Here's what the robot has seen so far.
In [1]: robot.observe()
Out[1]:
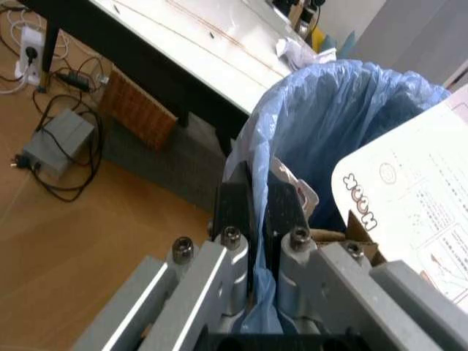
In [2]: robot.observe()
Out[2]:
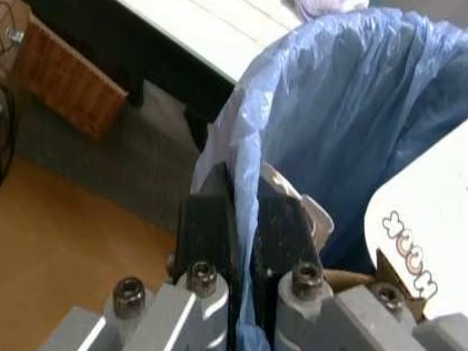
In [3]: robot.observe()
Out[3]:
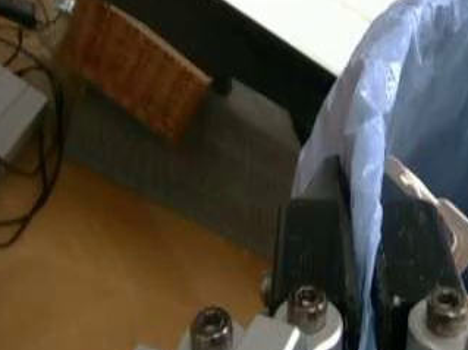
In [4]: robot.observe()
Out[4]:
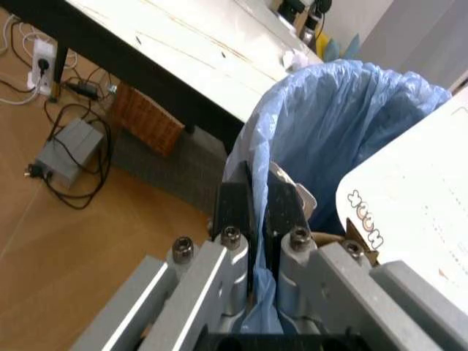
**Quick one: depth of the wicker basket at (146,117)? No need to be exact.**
Around 106 cm.

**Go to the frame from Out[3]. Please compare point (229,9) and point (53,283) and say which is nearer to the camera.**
The nearer one is point (229,9).

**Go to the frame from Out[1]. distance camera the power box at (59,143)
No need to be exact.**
94 cm, roughly.

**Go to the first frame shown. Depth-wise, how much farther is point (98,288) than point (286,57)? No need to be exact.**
It's 22 cm farther away.

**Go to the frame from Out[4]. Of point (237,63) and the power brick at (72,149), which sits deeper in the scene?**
I think the power brick at (72,149).

